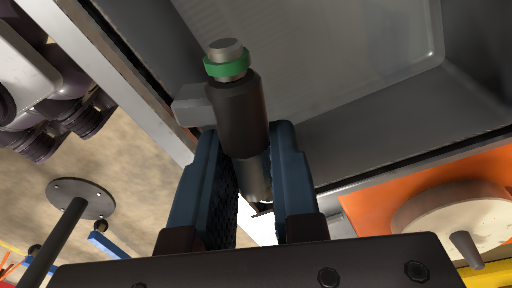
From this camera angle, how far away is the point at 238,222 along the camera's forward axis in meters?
0.489

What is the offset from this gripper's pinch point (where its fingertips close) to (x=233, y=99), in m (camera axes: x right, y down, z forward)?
(-0.006, -0.020, -0.042)

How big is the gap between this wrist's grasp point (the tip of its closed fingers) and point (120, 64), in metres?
0.084

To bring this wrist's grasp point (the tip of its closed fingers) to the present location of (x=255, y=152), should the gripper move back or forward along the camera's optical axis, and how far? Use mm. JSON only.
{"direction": "back", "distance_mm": 26}

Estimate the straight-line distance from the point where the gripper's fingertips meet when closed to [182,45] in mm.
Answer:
112

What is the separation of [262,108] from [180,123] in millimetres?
31

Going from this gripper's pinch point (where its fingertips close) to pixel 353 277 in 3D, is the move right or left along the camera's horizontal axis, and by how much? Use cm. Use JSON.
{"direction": "right", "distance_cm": 2.2}

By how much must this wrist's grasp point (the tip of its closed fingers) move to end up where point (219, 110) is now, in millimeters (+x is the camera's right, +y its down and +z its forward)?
(-11, -17, -38)

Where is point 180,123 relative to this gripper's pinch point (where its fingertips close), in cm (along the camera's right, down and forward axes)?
(-2.6, -1.3, -3.1)

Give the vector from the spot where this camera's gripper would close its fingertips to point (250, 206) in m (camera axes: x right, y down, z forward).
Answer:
(-0.003, 0.044, 0.086)

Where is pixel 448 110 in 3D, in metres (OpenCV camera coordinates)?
(0.141, -0.025, 0.198)

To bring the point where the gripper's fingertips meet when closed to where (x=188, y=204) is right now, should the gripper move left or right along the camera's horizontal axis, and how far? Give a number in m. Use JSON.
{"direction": "left", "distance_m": 0.020}

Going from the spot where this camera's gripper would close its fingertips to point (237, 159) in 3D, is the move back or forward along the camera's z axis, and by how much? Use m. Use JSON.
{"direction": "back", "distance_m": 0.019}

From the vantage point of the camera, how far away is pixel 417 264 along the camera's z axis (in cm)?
5.6

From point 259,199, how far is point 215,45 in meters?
0.071

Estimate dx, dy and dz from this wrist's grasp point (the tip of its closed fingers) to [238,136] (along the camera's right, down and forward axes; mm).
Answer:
(-5, -8, -32)

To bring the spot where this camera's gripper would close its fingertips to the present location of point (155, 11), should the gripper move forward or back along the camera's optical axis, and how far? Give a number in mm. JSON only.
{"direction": "forward", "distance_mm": 45}

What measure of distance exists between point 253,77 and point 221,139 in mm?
27

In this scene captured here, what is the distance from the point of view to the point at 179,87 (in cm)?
16.8

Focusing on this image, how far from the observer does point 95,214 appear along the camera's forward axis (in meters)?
1.940
